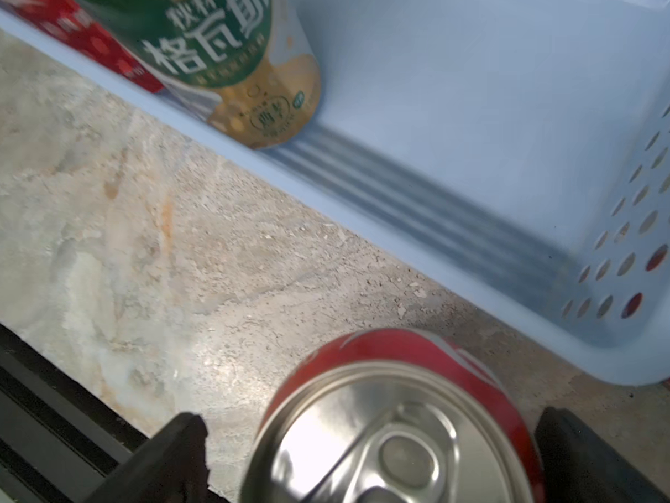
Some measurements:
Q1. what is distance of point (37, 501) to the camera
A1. Roughly 20.1 centimetres

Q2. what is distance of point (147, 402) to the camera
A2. Roughly 20.0 centimetres

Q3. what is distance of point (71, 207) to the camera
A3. Roughly 23.7 centimetres

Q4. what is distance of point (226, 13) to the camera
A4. Roughly 12.9 centimetres

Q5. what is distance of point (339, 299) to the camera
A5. Roughly 18.7 centimetres

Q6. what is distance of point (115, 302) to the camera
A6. Roughly 21.6 centimetres

